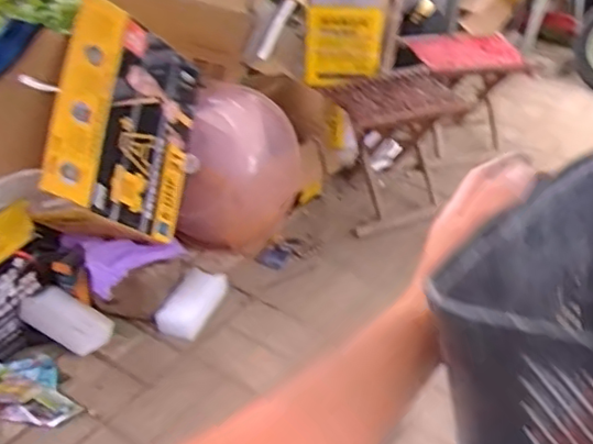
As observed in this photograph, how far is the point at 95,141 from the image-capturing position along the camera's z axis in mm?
1139

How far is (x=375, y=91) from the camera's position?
146.9cm

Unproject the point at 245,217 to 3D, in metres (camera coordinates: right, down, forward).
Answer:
(-0.109, -0.010, 1.430)

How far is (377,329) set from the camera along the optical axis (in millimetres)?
378

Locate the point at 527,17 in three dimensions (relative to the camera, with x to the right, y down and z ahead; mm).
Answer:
(852, -755, 2323)

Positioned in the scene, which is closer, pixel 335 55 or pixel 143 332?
pixel 143 332

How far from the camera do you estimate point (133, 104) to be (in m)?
1.234

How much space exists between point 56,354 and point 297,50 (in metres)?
1.009

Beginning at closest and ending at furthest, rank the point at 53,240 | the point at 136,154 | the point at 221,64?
the point at 136,154 < the point at 53,240 < the point at 221,64

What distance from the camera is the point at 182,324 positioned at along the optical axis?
1270mm

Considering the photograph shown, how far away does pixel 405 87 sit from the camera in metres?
1.481

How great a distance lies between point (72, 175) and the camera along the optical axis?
42.59 inches

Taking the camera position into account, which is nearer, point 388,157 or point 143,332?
point 143,332

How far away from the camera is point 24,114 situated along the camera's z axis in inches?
50.36

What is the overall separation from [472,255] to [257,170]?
1099mm

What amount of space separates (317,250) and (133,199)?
1.444 ft

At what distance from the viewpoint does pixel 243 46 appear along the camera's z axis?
1.555m

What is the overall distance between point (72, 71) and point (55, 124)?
99mm

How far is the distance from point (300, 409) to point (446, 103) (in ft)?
3.981

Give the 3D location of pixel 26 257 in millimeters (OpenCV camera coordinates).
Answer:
(-503, 69, 1249)

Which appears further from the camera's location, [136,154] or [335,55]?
[335,55]

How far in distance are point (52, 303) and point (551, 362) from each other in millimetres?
1185

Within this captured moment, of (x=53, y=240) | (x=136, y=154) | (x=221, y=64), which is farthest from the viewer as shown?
(x=221, y=64)
